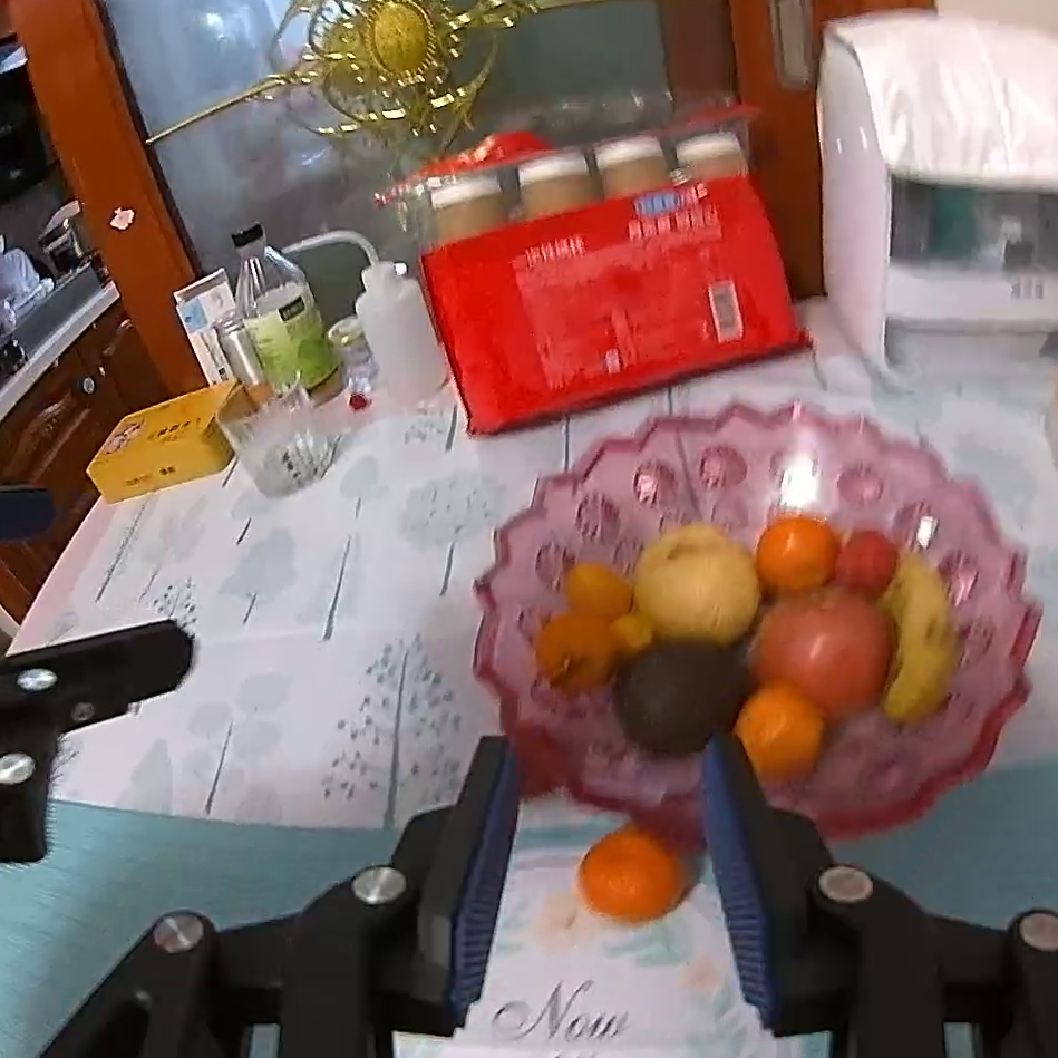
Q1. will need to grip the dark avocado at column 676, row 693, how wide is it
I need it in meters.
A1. roughly 0.057 meters

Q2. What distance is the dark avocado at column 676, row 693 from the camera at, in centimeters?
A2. It's about 28.4 centimeters away.

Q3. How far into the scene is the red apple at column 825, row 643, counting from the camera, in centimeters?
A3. 30.2 centimeters from the camera.

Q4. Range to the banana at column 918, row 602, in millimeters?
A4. 306 millimeters.

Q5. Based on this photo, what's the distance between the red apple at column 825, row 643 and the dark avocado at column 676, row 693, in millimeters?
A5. 76 millimeters

